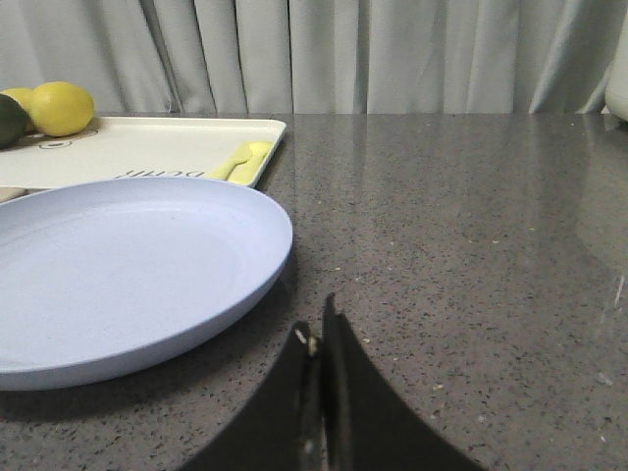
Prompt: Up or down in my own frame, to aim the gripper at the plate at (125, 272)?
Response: It's down in the gripper's frame.

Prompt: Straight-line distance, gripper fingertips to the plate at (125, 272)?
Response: Looks like 9.1in.

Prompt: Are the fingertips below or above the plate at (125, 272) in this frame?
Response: In the frame, the fingertips are below the plate at (125, 272).

